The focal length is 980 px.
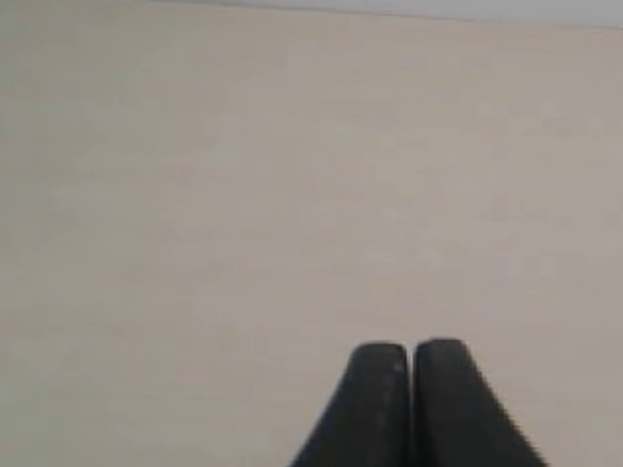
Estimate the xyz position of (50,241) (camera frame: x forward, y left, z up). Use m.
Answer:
(0.468, 0.120, -0.003)

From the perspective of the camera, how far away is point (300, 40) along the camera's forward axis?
0.65 m

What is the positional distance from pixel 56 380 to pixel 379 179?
0.644 ft

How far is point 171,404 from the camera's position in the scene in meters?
0.39

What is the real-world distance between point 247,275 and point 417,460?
34.9 centimetres

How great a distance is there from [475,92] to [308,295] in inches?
8.66

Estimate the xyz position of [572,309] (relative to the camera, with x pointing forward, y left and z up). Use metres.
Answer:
(0.433, -0.116, -0.034)

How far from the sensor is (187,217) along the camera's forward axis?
1.591 feet

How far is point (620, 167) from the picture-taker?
20.81 inches

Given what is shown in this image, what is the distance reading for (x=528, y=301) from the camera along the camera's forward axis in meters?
0.44

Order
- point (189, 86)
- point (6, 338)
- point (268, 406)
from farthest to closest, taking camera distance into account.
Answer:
point (189, 86)
point (6, 338)
point (268, 406)

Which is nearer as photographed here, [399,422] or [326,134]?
[399,422]

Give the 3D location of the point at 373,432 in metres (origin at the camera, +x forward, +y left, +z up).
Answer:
(0.095, -0.006, -0.019)

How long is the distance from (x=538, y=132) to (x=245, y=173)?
0.17m

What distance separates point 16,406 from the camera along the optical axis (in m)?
0.39

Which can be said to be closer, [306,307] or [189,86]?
[306,307]

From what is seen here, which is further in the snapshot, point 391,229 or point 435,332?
point 391,229

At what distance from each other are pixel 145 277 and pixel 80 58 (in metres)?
0.23

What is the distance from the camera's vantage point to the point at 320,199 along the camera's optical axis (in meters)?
0.50

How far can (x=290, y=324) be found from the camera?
0.42 m

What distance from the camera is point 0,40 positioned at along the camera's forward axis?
25.14 inches

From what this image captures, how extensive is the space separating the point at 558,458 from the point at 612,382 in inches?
1.94

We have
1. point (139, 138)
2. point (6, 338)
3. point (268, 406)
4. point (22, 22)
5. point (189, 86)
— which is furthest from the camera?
point (22, 22)
